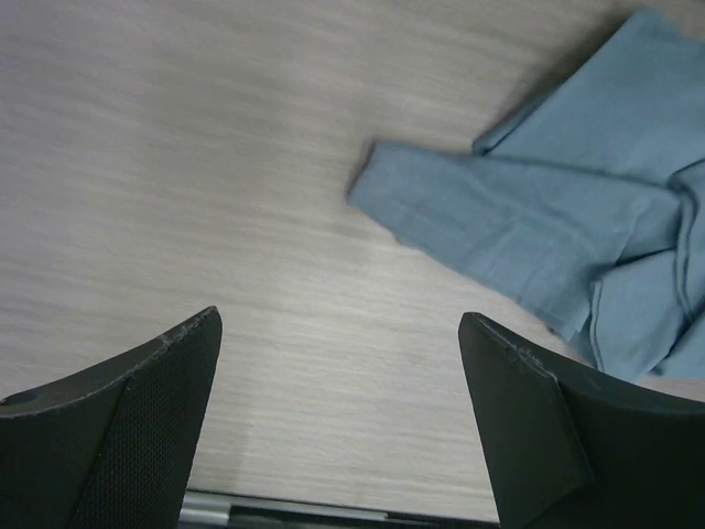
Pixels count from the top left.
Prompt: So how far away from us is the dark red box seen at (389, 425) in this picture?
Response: No dark red box in this image

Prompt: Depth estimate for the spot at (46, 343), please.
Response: ~30.5 cm

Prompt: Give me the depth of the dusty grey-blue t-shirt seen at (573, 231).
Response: ~33.3 cm

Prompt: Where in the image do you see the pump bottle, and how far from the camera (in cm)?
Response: Pump bottle not found

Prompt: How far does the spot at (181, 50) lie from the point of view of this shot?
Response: ~27.5 cm

